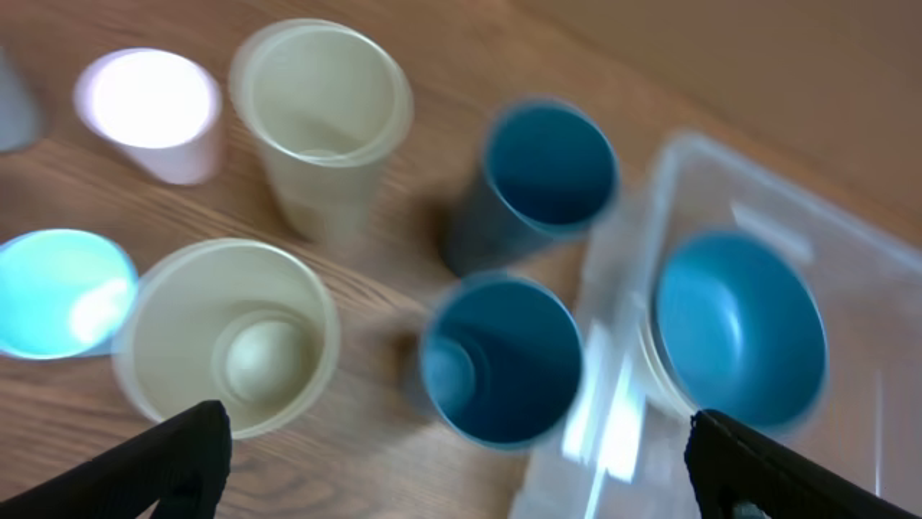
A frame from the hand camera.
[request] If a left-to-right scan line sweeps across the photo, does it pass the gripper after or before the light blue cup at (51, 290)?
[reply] After
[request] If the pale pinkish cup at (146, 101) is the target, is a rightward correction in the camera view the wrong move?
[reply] Yes
